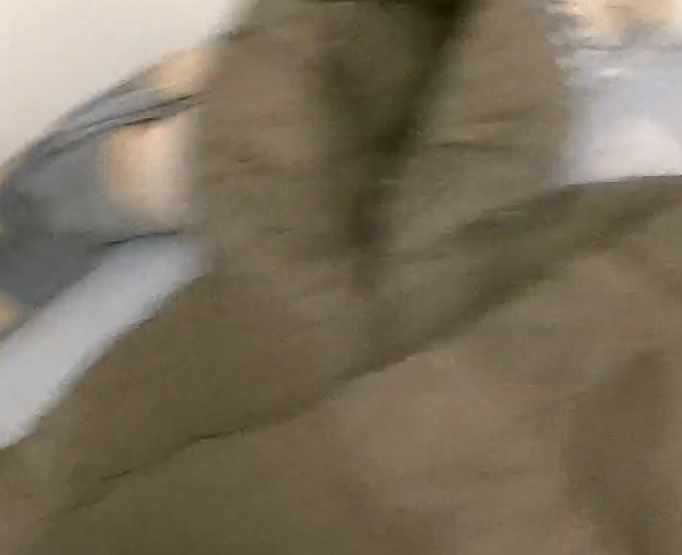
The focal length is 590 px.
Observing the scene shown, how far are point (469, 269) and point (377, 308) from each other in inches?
1.94

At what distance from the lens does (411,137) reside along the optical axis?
1.084 ft

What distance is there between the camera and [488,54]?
0.956 feet

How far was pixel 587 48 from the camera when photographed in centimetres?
41.9

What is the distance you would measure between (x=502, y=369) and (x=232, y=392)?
0.412 ft

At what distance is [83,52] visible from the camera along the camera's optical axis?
0.831m

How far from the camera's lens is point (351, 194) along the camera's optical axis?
33.6 centimetres

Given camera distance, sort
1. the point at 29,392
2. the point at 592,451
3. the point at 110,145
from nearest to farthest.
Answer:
the point at 592,451 < the point at 29,392 < the point at 110,145

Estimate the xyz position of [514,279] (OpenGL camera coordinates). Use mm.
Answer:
(81, 2, -266)

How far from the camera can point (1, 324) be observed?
0.526m

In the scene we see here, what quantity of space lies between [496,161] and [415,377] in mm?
133

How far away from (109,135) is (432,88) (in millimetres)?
303

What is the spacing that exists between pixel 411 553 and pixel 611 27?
436 millimetres

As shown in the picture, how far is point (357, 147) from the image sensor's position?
1.124ft

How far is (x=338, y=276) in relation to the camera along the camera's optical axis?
0.315 meters

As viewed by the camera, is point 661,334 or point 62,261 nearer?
point 661,334

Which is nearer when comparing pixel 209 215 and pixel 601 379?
pixel 601 379

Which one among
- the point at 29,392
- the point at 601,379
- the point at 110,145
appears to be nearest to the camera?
the point at 601,379

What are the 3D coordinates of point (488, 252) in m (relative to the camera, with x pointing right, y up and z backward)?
(0.073, 0.015, -0.287)

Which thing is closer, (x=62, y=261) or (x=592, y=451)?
(x=592, y=451)

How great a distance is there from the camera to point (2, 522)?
0.821ft

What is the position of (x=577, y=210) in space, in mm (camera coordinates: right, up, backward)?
(124, 41, -290)

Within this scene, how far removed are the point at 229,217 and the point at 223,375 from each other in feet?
0.286
